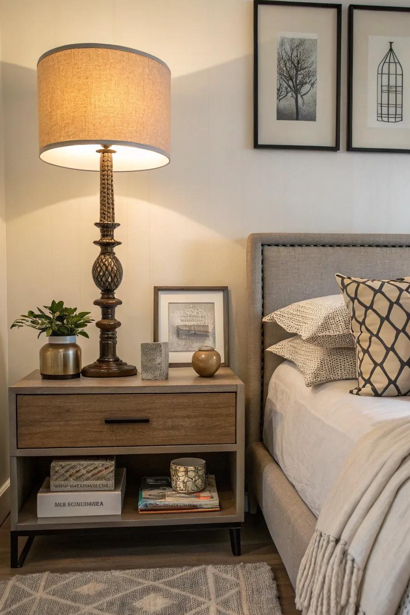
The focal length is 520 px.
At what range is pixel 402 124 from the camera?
234 centimetres

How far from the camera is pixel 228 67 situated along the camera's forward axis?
7.42 ft

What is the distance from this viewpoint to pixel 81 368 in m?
2.03

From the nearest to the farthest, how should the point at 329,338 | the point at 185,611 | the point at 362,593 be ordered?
the point at 362,593 → the point at 185,611 → the point at 329,338

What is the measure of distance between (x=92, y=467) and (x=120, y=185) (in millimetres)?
1146

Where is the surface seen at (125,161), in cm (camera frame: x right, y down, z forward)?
(-31, -57, 205)

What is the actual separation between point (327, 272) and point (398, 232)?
1.50ft

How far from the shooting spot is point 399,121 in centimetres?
234

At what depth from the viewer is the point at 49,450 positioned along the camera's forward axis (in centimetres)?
173

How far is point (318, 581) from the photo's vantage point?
1024mm

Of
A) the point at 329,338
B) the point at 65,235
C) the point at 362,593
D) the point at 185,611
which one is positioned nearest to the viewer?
the point at 362,593

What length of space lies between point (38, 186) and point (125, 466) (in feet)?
3.99

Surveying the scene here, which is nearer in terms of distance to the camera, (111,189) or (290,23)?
(111,189)

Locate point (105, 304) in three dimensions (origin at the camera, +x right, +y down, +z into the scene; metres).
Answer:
(-0.36, -0.01, 1.91)

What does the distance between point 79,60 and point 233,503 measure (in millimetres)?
1585

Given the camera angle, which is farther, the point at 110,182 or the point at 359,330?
the point at 110,182

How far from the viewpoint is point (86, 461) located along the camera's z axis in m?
1.79

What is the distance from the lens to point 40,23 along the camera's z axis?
2.17 metres

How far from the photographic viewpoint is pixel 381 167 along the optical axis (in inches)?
92.4

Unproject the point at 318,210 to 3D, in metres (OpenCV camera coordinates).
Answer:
(0.50, -0.43, 2.32)

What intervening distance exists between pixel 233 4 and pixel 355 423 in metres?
1.86

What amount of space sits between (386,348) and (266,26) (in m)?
1.52

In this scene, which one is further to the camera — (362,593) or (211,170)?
(211,170)
